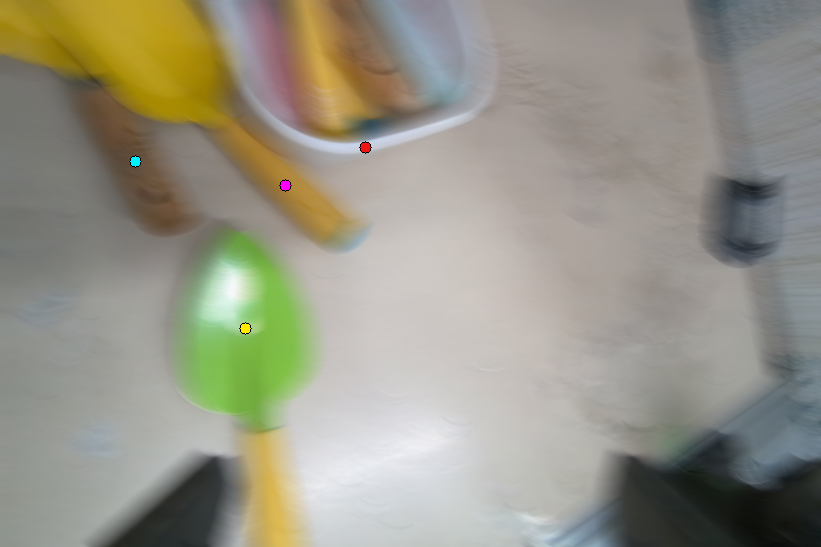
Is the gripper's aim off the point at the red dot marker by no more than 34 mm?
No
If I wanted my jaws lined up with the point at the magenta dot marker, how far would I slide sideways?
86 mm left, more or less.
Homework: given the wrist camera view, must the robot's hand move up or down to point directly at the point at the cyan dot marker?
It has to go up to point at the point at the cyan dot marker.
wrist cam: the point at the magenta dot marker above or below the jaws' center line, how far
Target offset 9 mm up.
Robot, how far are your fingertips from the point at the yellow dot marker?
About 179 mm from the point at the yellow dot marker.
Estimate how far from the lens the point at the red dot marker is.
Estimated at 232 mm.
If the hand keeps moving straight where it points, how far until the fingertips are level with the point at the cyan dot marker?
The point at the cyan dot marker: 143 mm.
